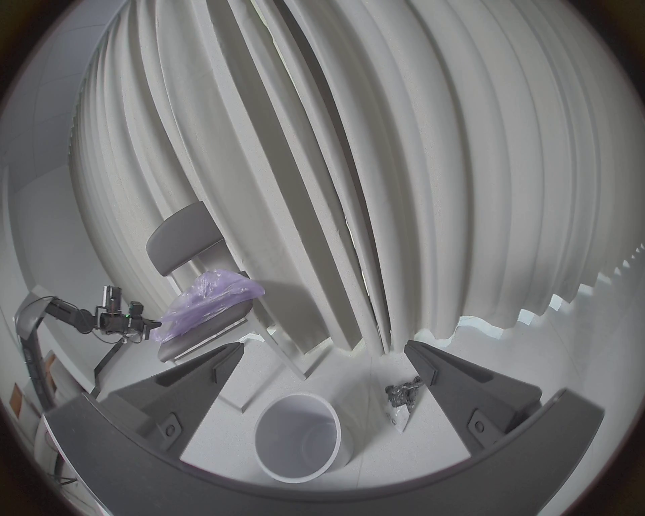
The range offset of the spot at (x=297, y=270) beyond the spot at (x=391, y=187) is 26.1 cm.
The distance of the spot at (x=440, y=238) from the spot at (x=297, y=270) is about 45.4 cm.
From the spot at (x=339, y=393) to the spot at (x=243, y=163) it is 83.8 cm.
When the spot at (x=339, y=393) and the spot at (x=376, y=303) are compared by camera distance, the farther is the spot at (x=339, y=393).
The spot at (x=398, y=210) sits 37.4 cm from the camera.
